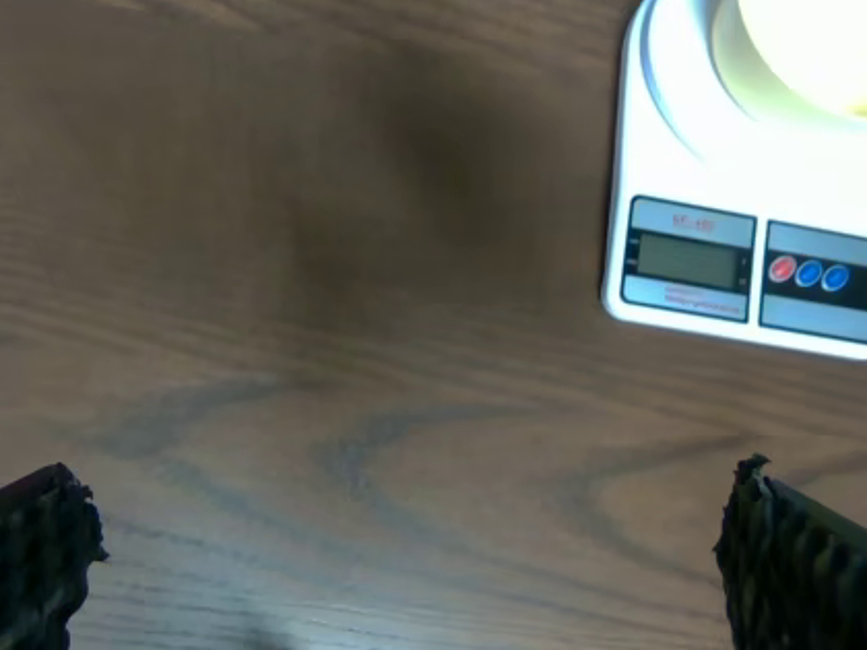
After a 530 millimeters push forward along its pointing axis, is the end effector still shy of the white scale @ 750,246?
No.
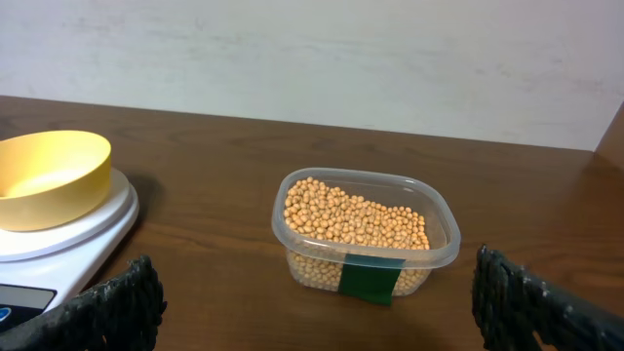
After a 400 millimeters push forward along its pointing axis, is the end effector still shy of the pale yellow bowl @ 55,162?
No.
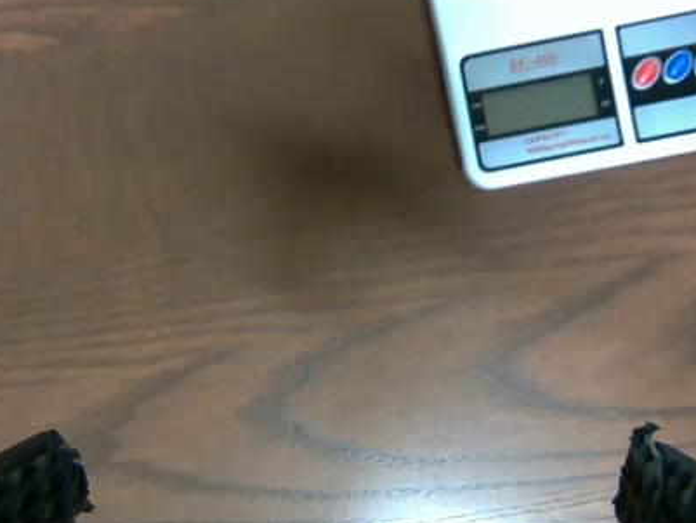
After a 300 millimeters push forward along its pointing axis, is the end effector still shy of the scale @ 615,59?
No.
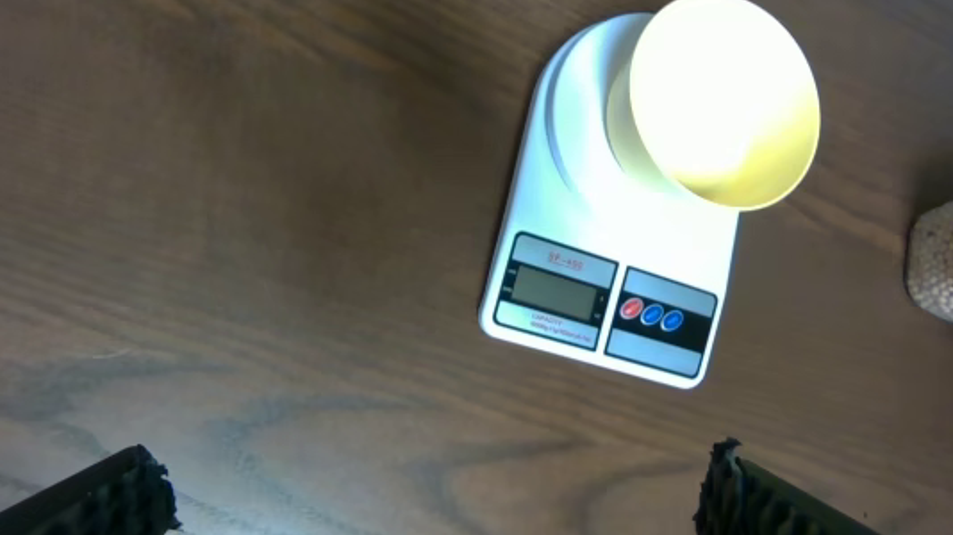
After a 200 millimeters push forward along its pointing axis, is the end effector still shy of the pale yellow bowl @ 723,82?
Yes.
